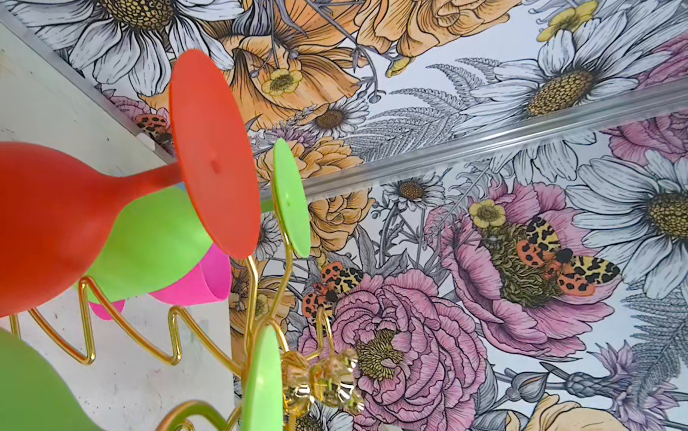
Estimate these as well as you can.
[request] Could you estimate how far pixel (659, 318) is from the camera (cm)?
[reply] The depth of pixel (659, 318) is 82.2 centimeters.
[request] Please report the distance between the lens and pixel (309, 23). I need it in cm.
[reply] From the viewpoint of this photo, pixel (309, 23) is 57.9 centimeters away.
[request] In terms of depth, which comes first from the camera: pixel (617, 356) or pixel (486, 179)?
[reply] Out of pixel (617, 356) and pixel (486, 179), closest to the camera is pixel (617, 356).
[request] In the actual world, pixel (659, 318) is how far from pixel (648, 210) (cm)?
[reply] The distance of pixel (659, 318) from pixel (648, 210) is about 17.7 centimeters.
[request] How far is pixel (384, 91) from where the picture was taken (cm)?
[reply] Pixel (384, 91) sits 75.0 centimeters from the camera.
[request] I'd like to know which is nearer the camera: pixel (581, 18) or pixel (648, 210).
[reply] Between pixel (648, 210) and pixel (581, 18), the nearer to the camera turns out to be pixel (581, 18).
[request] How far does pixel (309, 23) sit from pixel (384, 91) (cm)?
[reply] Going straight from pixel (384, 91) to pixel (309, 23) covers 21.0 centimeters.
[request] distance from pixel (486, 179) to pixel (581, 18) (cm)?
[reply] The estimated distance from pixel (581, 18) to pixel (486, 179) is 30.1 centimeters.
